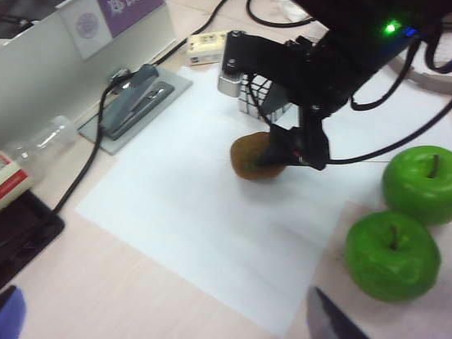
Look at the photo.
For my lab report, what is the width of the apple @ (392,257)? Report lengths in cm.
Roughly 7.8 centimetres
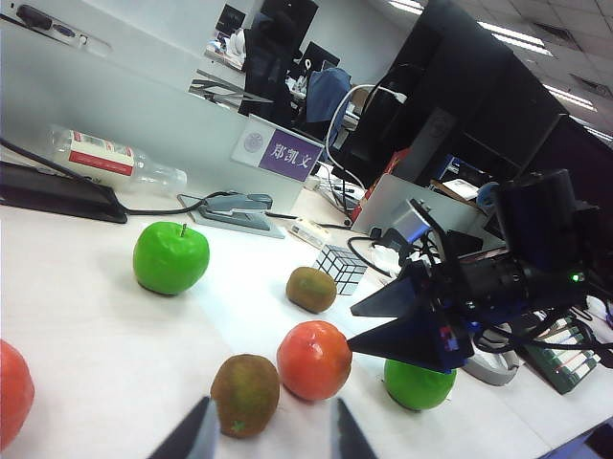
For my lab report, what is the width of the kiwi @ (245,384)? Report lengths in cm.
Roughly 5.5 centimetres
